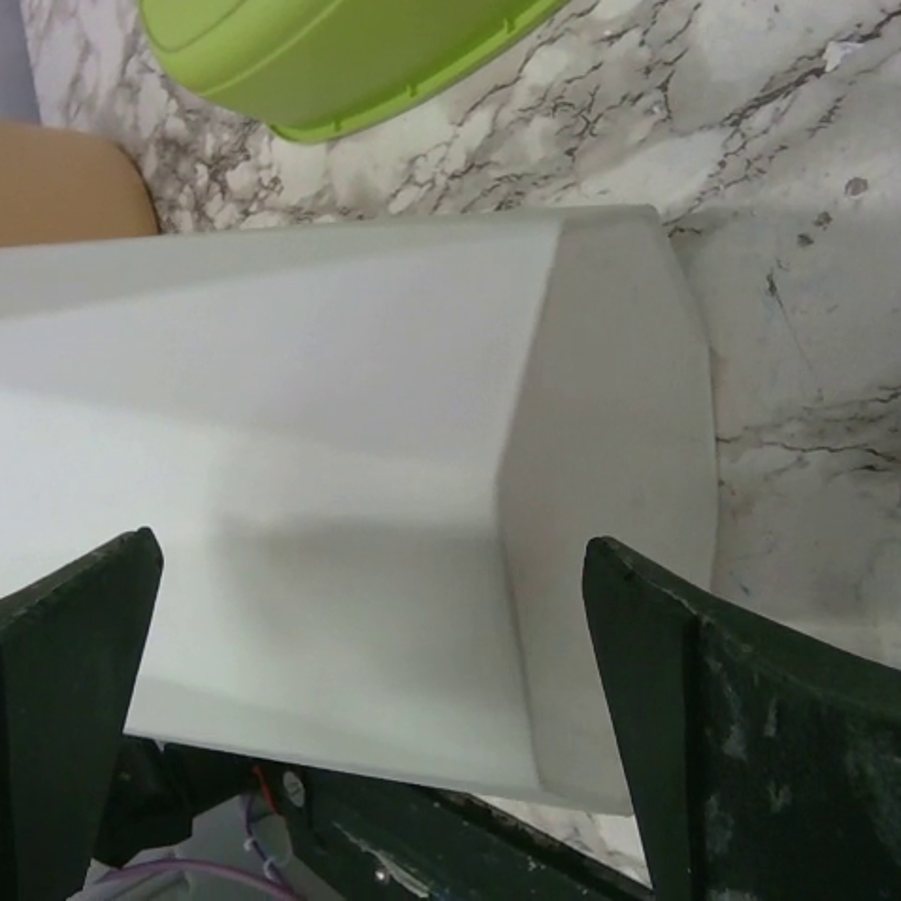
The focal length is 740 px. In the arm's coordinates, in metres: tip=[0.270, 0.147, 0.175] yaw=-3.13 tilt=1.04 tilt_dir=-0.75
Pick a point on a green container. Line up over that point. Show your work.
Green container: pixel (321, 66)
Where the gripper would land: (385, 545)
Gap right in the image: about -0.170 m
Gap up in the image: about 0.143 m
Image right, in the arm's axes = (cos(yaw), sin(yaw)) = (cos(-3.13), sin(-3.13)) = (-1.000, -0.012)
Image up, in the arm's axes = (-sin(yaw), cos(yaw)) = (0.012, -1.000)
Move = gap right * image right + gap up * image up = -0.170 * (-1.000, -0.012) + 0.143 * (0.012, -1.000) = (0.172, -0.141) m
Target = tip + move = (0.270, 0.147) + (0.172, -0.141) = (0.442, 0.006) m
Distance to move = sqrt(0.172^2 + (-0.141)^2) = 0.222 m
Lined up before moving (within 0.02 m)? 0.222 >= 0.02, so no
